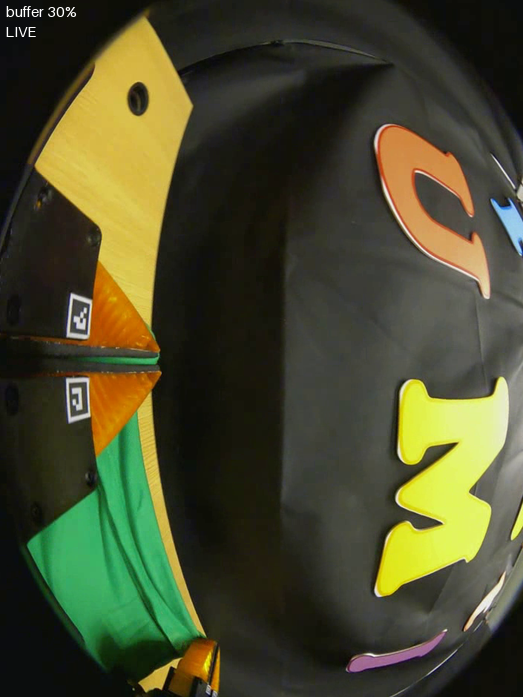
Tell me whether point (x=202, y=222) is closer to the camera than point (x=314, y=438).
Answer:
no
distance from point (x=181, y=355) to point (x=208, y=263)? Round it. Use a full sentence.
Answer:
As the crow flies, point (x=181, y=355) to point (x=208, y=263) is 13 centimetres.
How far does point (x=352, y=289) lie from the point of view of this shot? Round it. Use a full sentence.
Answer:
The camera sees point (x=352, y=289) at a depth of 26 centimetres.
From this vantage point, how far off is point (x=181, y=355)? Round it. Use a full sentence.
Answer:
Seen from the camera, point (x=181, y=355) lies at a depth of 29 centimetres.
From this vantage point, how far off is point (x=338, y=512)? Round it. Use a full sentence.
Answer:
The depth at point (x=338, y=512) is 24 centimetres.
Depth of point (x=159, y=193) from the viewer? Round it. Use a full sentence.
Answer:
From the viewpoint of this photo, point (x=159, y=193) is 24 centimetres away.
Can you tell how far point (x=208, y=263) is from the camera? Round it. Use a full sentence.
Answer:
Point (x=208, y=263) lies at roughly 29 centimetres from the camera.
